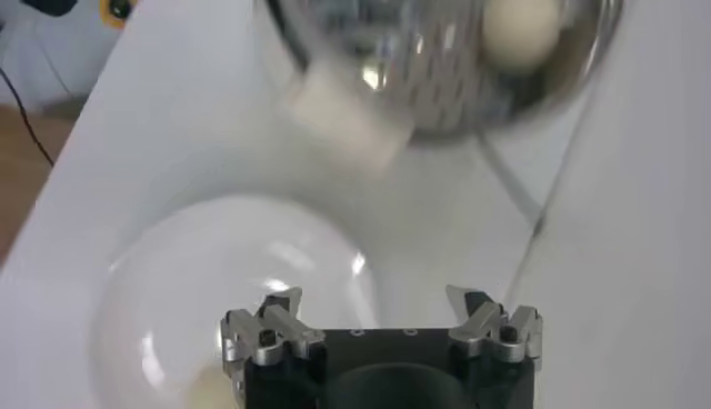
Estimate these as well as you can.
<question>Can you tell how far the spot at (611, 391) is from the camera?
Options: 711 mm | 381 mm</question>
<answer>381 mm</answer>
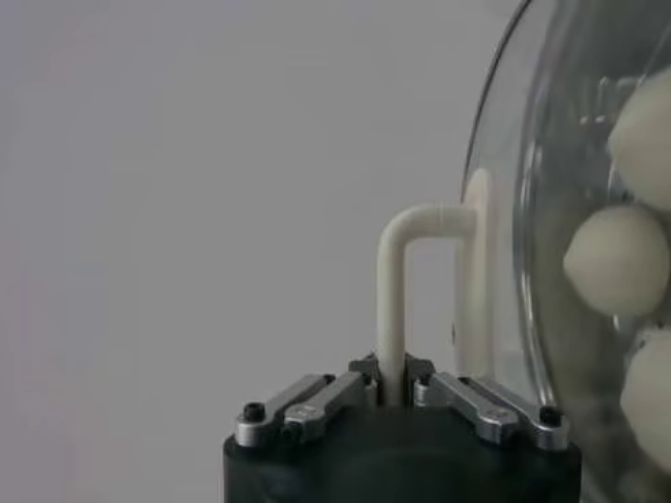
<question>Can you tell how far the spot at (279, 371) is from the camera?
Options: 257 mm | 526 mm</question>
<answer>526 mm</answer>
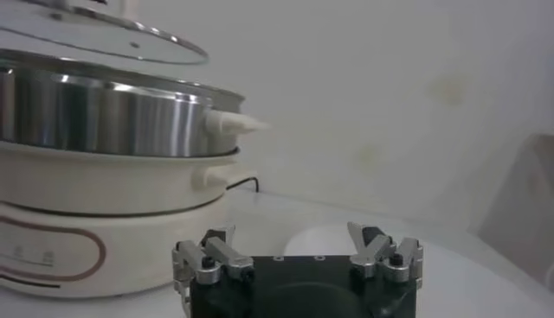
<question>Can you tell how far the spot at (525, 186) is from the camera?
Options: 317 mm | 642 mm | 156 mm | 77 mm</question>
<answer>642 mm</answer>
